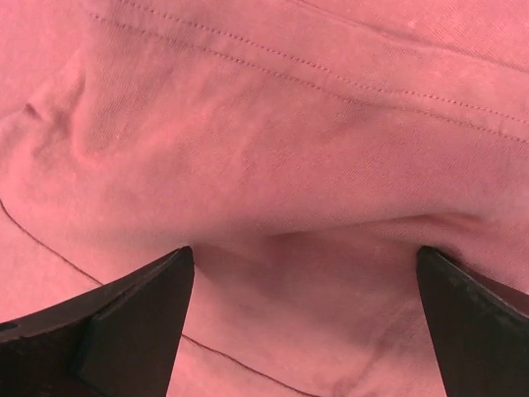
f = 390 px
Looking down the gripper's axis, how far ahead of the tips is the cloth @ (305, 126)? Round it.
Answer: Around 3 cm.
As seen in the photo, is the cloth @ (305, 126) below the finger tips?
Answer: No.
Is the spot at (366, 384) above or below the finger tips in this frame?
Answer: Below.
